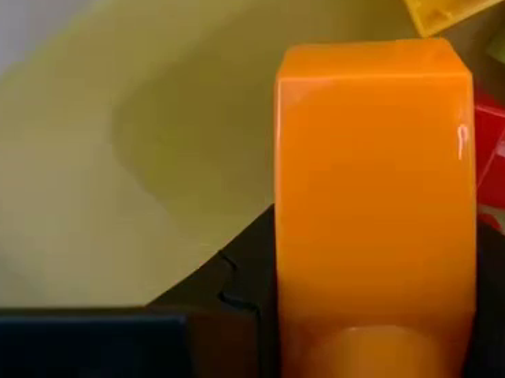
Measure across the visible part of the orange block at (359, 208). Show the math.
Real size ≈ 3.1 cm
Endpoints: (276, 208), (474, 208)
Size in pixels = 474 − 276 = 198 px
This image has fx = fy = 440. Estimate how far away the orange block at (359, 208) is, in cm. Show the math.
Distance = focal length × real size ÷ size in pixels = 440 × 3.1 ÷ 198 = 6.9 cm
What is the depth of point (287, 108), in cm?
7.0
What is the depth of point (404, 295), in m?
0.069
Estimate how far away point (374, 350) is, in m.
0.069
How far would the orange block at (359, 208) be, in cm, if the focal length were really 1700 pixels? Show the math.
Distance = focal length × real size ÷ size in pixels = 1700 × 3.1 ÷ 198 = 26.6 cm
